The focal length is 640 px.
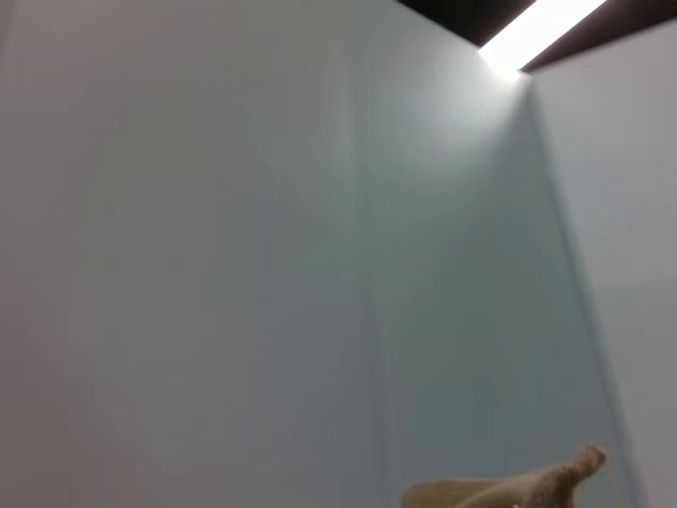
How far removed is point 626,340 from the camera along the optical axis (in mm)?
819

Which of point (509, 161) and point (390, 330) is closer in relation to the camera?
point (390, 330)

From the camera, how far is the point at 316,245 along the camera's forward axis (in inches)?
25.08

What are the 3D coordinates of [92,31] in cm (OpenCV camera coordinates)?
(-21.2, -20.1, 57.8)

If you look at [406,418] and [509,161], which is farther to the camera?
[509,161]

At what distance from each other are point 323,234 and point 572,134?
0.505 metres

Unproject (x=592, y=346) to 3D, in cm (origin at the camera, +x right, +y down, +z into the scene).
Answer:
(34.4, 11.8, 85.4)

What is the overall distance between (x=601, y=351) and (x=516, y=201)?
225 mm

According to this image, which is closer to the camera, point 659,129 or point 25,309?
point 25,309

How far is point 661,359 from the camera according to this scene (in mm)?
782

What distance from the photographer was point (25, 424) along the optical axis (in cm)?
42.3

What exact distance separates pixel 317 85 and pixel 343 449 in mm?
403

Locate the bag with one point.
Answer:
[508,490]

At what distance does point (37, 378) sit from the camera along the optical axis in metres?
0.438

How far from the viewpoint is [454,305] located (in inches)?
28.39

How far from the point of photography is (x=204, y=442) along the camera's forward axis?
0.489 metres

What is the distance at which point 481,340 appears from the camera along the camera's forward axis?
719 mm

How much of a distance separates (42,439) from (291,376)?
0.673 feet
